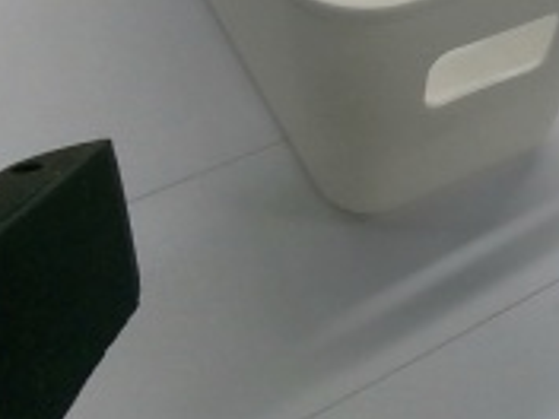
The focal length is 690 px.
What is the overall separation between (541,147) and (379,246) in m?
0.07

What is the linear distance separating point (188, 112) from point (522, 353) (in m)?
0.14

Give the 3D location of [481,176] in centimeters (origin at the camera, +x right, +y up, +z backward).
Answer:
(6.9, 1.2, -22.9)

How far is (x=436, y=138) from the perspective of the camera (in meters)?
0.19

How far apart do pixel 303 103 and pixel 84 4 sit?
0.463ft

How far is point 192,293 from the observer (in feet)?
0.71

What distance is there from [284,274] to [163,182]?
5.5 centimetres

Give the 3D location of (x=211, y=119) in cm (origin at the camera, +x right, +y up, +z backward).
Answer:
(-2.2, 3.2, -25.7)

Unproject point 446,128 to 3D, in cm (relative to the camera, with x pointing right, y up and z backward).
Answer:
(4.8, 2.3, -19.3)

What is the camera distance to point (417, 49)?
0.16m

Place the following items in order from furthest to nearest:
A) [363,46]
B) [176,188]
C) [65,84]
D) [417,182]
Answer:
[65,84]
[176,188]
[417,182]
[363,46]

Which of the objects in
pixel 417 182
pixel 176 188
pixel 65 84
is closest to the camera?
pixel 417 182

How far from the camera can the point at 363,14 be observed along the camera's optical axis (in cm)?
14.5

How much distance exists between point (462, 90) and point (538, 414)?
9.3 cm

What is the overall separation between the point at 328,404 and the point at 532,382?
5.8 centimetres

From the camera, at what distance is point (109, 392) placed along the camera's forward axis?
20.4 cm

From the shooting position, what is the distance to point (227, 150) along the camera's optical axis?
9.74 inches

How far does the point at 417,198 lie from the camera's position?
0.744ft

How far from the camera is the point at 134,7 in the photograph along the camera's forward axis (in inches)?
11.54

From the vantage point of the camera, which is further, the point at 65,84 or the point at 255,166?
the point at 65,84

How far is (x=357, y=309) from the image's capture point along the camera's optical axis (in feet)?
0.68

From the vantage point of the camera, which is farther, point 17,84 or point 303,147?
point 17,84
